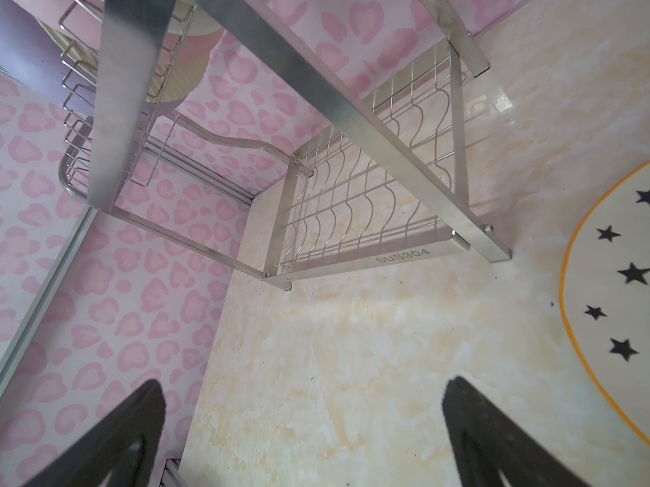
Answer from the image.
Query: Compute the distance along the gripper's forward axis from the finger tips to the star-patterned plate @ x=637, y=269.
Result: 11.0 centimetres
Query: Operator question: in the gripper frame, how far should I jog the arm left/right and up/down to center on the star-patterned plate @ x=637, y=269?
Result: 24.6 centimetres right and 2.7 centimetres down
